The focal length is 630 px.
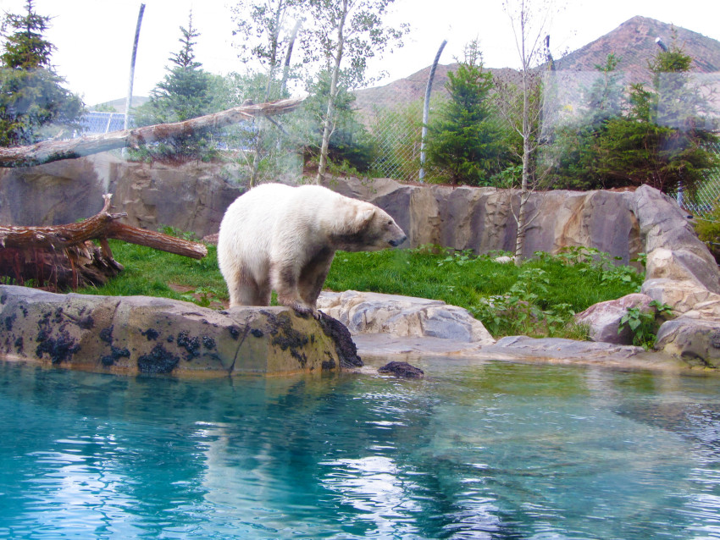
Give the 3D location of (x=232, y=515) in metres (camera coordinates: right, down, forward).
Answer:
(-0.45, 0.87, 2.25)

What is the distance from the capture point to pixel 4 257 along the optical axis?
796cm

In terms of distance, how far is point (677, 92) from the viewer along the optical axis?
11602mm

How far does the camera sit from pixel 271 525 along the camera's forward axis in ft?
7.22

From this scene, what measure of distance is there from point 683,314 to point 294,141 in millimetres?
7142

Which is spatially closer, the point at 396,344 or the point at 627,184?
the point at 396,344

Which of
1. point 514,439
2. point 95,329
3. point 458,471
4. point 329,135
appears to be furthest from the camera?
point 329,135

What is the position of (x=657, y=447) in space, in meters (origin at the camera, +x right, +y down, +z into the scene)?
(1.59, 0.95, 3.39)

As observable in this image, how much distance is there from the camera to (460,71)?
12500 mm

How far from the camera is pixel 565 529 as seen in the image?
2.26 m

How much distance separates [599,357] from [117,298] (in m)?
4.84

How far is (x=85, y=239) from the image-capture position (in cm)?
834

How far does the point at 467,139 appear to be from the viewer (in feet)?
40.6

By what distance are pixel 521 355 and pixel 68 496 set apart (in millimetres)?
5216

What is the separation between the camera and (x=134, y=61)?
464 inches

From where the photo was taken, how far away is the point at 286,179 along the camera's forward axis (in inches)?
469

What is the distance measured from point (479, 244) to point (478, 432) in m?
8.85

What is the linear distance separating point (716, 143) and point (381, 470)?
11536 mm

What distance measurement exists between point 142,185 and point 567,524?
37.9ft

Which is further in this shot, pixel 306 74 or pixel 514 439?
pixel 306 74

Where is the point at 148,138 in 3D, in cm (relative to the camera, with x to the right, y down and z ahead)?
(-359, -223, 1077)

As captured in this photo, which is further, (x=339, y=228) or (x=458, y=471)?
(x=339, y=228)

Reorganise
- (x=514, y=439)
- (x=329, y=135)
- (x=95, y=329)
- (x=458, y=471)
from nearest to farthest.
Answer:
(x=458, y=471) < (x=514, y=439) < (x=95, y=329) < (x=329, y=135)
